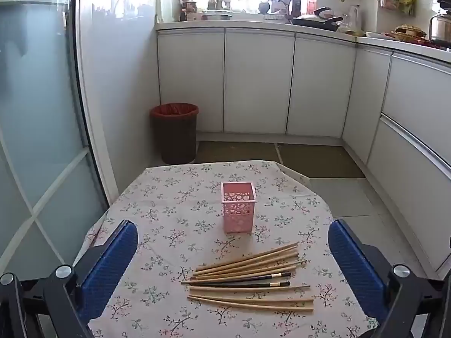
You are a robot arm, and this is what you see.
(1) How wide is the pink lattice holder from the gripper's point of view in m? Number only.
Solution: 0.068
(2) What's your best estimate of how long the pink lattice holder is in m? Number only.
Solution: 0.121
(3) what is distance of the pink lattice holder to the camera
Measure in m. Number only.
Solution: 0.522
